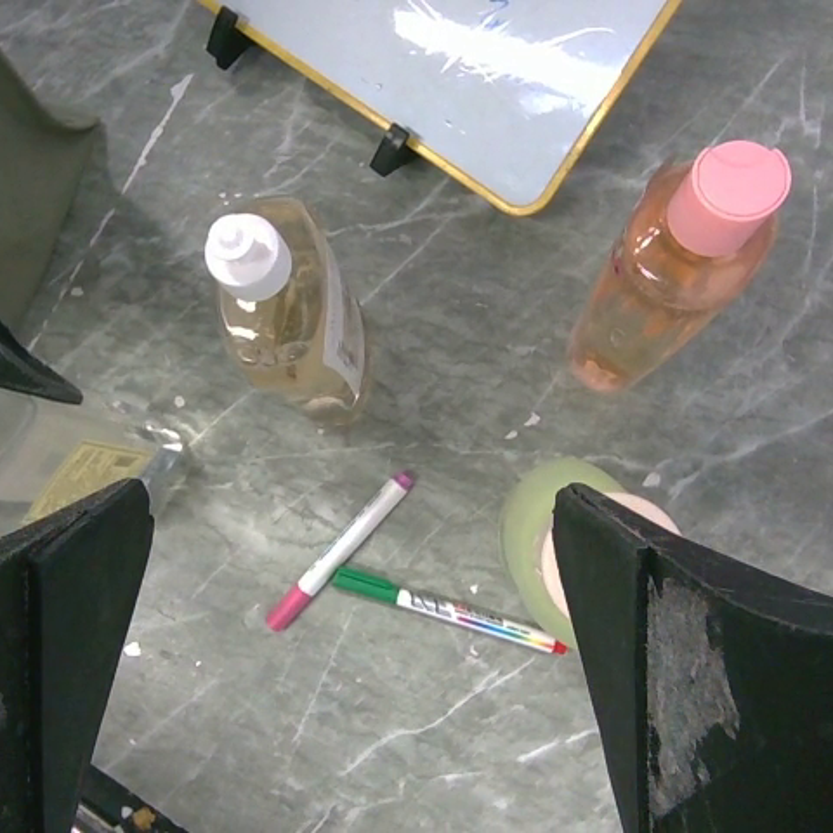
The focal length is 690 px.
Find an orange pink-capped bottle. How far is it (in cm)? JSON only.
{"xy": [698, 238], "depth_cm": 23.6}
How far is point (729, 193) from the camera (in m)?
0.219
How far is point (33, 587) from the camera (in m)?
0.094
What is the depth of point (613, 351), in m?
0.321
